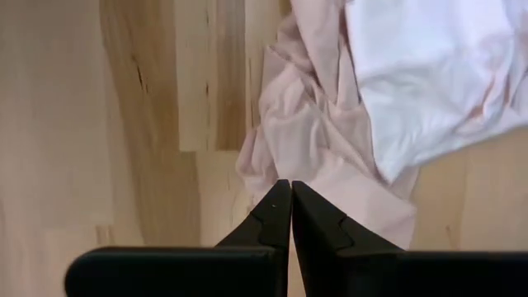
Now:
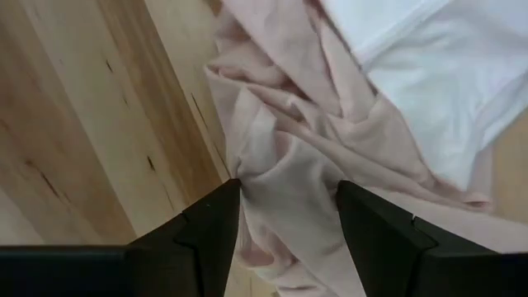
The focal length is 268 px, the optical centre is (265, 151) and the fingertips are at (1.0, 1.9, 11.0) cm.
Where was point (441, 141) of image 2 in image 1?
[390, 148]
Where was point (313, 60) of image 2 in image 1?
[331, 66]
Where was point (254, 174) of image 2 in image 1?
[277, 117]
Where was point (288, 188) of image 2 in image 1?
[295, 133]
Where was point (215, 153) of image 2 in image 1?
[249, 100]
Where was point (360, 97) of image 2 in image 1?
[349, 98]
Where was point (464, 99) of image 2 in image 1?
[413, 128]
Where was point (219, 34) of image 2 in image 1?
[281, 29]
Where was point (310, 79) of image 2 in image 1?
[325, 76]
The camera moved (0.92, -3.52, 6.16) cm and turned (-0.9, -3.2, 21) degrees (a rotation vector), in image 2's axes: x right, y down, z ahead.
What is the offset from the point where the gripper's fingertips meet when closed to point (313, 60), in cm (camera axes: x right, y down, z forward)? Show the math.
Match in image 1: (331, 66)
Lens distortion: small
Without the rotation = (331, 66) rotated by (0.9, 3.2, -21) degrees = (311, 39)
Parallax in y = 39 - 60 = -21 px
Pixels from centre = 39 - 151 = -112 px
Depth = (focal length * move down - pixels from centre * move ahead) / parallax = (268 * (-3.52) - (-112) * 6.16) / (-21) = (-943.36 - (-689.92)) / (-21) = -253.44 / (-21) = 12.1 cm
Right of the camera = (x - centre x) * depth / focal length = (313 - 265) * 12.1 / 268 = 2.2 cm
Down from the camera = (y - centre y) * depth / focal length = (60 - 151) * 12.1 / 268 = -4.1 cm
From the fingertips = (right, down, depth) - fingertips = (2.2, -4.1, 12.1) - (1.0, 1.9, 11.0) = (1.2, -6.0, 1.1) cm
Between the fingers? no
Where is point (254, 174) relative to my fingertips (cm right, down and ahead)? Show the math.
Match in image 1: (277, 117)
Lens distortion: small
Without the rotation = (277, 117) rotated by (0.9, 3.2, -21) degrees = (278, 108)
Parallax in y = 108 - 174 = -66 px
Pixels from centre = 108 - 151 = -43 px
Depth = (focal length * move down - pixels from centre * move ahead) / parallax = (268 * (-3.52) - (-43) * 6.16) / (-66) = (-943.36 - (-264.88)) / (-66) = -678.48 / (-66) = 10.3 cm
Right of the camera = (x - centre x) * depth / focal length = (254 - 265) * 10.3 / 268 = -0.4 cm
Down from the camera = (y - centre y) * depth / focal length = (174 - 151) * 10.3 / 268 = 0.9 cm
From the fingertips = (right, down, depth) - fingertips = (-0.4, 0.9, 10.3) - (1.0, 1.9, 11.0) = (-1.4, -1.0, -0.7) cm
Between the fingers? maybe
